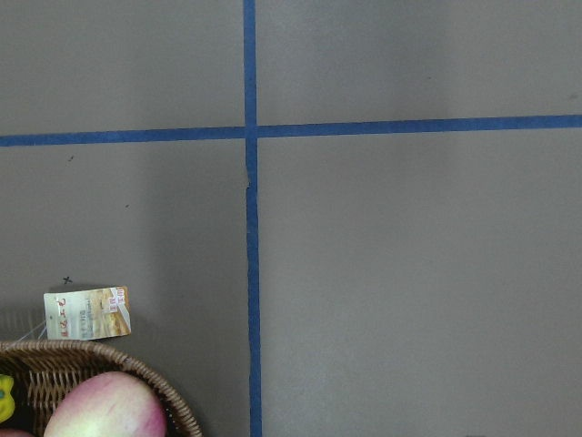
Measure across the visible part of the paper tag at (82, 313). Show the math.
True span ≈ 7.1 cm
Edge pixels: (45, 317), (129, 310)
Span in pixels = √((129 - 45)² + (317 - 310)²) = 84 px
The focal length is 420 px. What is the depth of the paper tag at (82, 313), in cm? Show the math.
Distance from the camera = focal length · true span / span in pixels = 420 · 7.1 / 84 = 35.5 cm
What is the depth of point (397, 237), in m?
0.347
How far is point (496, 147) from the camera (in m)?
0.339
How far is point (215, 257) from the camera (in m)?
0.359
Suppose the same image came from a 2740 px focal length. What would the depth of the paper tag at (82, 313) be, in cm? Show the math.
Distance from the camera = focal length · true span / span in pixels = 2740 · 7.1 / 84 = 231.6 cm
